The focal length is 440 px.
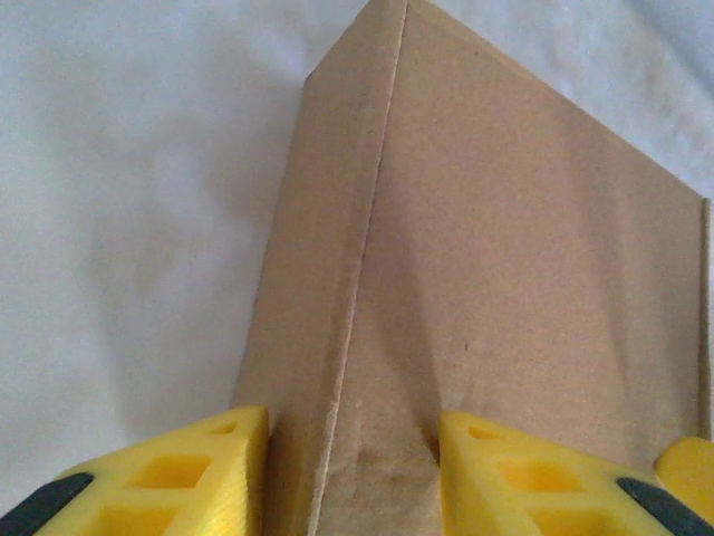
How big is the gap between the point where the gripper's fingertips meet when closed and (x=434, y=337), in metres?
0.027

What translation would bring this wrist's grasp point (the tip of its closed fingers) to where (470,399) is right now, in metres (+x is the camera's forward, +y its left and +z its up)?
(0.005, -0.026, 0.006)

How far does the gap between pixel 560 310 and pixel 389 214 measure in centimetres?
5.9

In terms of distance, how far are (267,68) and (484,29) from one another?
0.358ft

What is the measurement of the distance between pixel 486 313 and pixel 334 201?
0.044m

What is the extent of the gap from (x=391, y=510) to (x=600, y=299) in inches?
3.47

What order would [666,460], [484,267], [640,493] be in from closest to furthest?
[640,493], [484,267], [666,460]

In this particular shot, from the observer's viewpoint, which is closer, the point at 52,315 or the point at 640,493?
the point at 640,493

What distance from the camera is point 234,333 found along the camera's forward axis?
123 millimetres

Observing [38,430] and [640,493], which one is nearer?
[640,493]

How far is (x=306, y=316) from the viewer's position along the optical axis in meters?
0.092

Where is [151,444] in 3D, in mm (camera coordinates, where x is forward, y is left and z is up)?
(74, 34, -29)

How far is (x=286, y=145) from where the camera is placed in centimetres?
13.7

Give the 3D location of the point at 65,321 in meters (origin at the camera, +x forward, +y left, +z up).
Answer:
(0.103, 0.067, -0.012)

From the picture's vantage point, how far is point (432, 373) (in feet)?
0.306

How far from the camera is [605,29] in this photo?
0.243m

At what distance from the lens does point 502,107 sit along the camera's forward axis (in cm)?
11.5

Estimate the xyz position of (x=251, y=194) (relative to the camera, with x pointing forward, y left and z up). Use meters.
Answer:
(0.130, 0.029, 0.023)

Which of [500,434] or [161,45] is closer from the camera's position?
[500,434]

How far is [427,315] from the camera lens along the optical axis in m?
0.095

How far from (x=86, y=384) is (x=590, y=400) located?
0.131 metres

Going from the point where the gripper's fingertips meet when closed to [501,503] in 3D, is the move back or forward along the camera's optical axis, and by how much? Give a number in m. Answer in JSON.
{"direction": "back", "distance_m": 0.035}

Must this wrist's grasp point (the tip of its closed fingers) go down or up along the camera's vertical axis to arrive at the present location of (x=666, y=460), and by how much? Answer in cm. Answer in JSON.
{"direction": "down", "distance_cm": 2.0}

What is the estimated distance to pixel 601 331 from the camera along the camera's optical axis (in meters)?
0.127

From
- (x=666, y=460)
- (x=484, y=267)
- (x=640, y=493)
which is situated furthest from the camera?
(x=666, y=460)

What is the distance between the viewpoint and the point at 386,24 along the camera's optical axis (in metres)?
0.099

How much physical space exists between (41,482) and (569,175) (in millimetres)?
156
